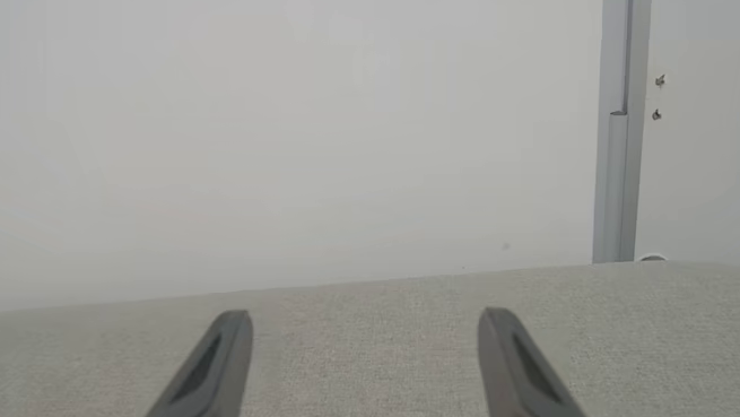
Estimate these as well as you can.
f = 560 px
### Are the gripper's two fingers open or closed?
Open, with a gap between them.

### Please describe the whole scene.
A grey, textured surface fills the lower part of the view, with two dark gripper fingers reaching in from the bottom edge. Behind it is a plain, pale wall or panel, with a grey vertical post towards the right. To the right of the post is another pale panel with two small dark marks or fittings, one above the other.

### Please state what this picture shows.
The picture shows two dark gripper fingers over a grey, fabric-like surface, with a pale wall or panel and a grey vertical post behind it.

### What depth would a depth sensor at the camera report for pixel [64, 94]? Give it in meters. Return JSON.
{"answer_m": 0.635}

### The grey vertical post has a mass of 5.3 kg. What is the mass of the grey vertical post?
The grey vertical post has a mass of 5.3 kg.

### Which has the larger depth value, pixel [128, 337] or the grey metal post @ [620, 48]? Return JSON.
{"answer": "grey metal post @ [620, 48]"}

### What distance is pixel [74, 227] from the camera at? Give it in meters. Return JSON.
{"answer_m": 0.698}

